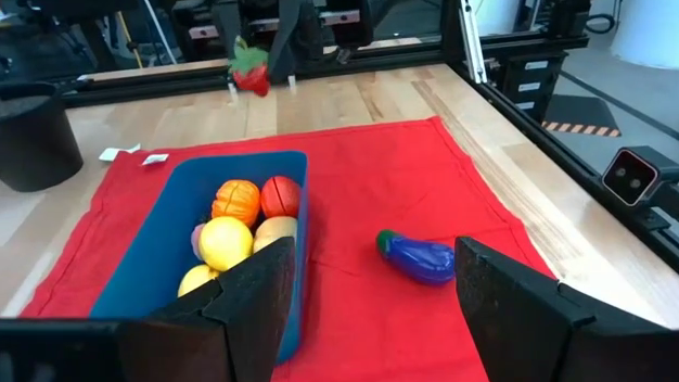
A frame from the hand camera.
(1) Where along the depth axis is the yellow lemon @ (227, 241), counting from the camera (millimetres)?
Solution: 283 millimetres
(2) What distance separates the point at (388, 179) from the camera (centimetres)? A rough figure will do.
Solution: 40 centimetres
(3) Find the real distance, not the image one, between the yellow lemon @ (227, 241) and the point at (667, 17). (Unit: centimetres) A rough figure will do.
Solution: 359 centimetres
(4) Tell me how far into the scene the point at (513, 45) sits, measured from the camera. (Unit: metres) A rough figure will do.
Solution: 0.68 metres
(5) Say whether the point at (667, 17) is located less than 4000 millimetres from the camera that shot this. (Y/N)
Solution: Y
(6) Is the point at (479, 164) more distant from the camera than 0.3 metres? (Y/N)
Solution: Y
